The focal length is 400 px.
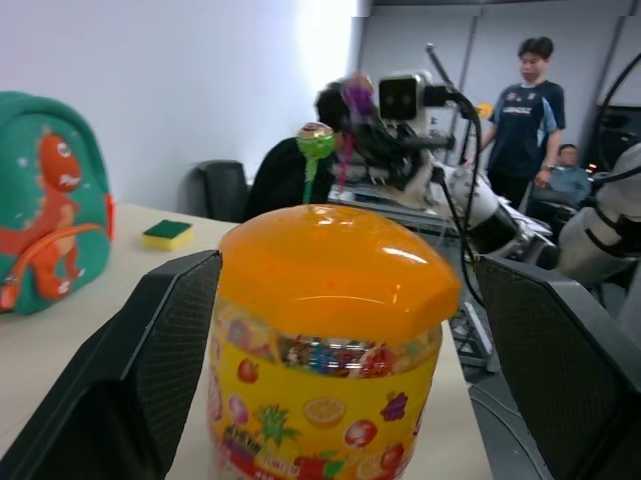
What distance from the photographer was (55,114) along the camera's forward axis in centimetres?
45.4

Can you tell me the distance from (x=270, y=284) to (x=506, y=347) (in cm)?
12.1

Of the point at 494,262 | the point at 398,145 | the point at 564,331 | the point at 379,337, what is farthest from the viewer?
the point at 398,145

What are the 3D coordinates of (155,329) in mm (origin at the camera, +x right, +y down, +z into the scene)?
(-26, 14, 63)

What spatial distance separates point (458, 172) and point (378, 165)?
0.099m

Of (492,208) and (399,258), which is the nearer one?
(399,258)

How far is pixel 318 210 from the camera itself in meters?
0.242

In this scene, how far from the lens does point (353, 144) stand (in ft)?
1.198

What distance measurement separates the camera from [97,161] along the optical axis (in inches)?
20.10

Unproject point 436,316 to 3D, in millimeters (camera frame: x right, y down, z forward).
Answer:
(56, 36, 189)

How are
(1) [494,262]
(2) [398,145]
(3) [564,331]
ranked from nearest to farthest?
(3) [564,331], (1) [494,262], (2) [398,145]

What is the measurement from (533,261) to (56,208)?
0.547m

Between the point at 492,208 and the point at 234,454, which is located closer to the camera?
the point at 234,454

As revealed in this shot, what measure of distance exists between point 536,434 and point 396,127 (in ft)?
1.068

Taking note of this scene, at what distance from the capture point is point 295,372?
0.601 feet

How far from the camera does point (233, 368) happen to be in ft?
0.653

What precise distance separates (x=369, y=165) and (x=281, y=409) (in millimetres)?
255

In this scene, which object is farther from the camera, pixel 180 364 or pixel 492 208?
pixel 492 208

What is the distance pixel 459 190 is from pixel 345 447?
30.1 centimetres

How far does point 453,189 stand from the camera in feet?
1.360

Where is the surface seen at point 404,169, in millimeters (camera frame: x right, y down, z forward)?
(82, -70, 385)

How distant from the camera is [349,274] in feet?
0.609

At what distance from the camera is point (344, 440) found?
0.188 m
